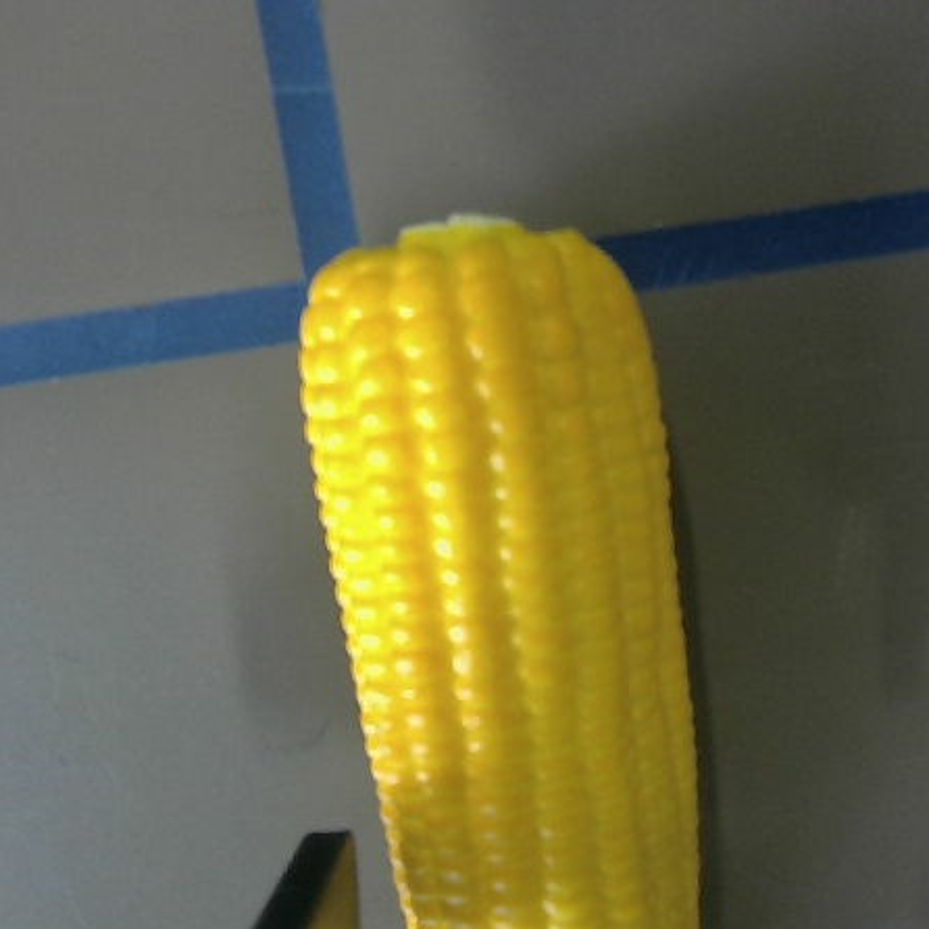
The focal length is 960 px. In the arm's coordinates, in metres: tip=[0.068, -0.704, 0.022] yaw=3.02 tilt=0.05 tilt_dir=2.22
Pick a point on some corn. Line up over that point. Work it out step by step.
Corn: pixel (486, 432)
Going straight down, the gripper lands at: (642, 849)
Offset right in the image ≈ -0.023 m
Offset up in the image ≈ 0.072 m
Image right, in the arm's axes = (cos(yaw), sin(yaw)) = (cos(3.02), sin(3.02)) = (-0.993, 0.121)
Image up, in the arm's axes = (-sin(yaw), cos(yaw)) = (-0.121, -0.993)
Move = offset right * image right + offset up * image up = -0.023 * (-0.993, 0.121) + 0.072 * (-0.121, -0.993) = (0.014, -0.074) m
Goal = tip + move = (0.068, -0.704) + (0.014, -0.074) = (0.082, -0.778) m
Length of the move = sqrt(0.014^2 + (-0.074)^2) = 0.075 m
Lined up before the move (within 0.02 m)? 0.075 >= 0.02, so no
